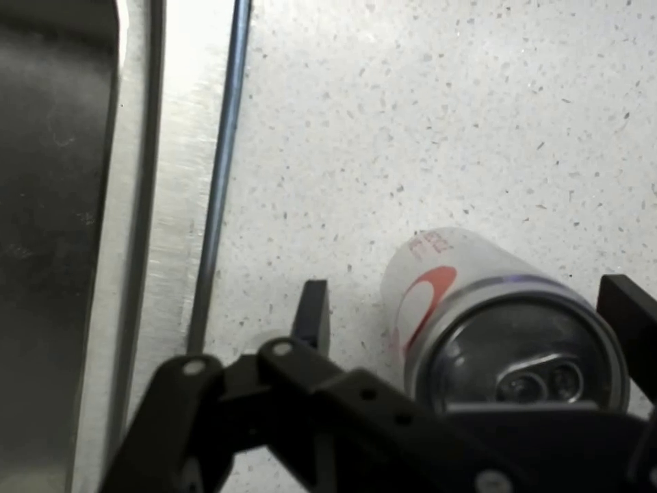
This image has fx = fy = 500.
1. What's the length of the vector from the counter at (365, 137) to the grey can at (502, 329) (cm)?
approximately 11.7cm
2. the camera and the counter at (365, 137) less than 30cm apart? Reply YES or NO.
YES
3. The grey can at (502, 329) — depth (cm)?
approximately 12.3cm
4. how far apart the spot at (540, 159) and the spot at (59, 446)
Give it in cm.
approximately 38.5cm
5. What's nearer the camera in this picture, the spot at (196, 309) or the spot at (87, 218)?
the spot at (196, 309)
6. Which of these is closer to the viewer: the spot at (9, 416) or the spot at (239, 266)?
the spot at (239, 266)
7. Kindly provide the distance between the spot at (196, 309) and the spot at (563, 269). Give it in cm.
approximately 16.7cm
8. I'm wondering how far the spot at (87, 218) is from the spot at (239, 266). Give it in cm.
approximately 18.1cm
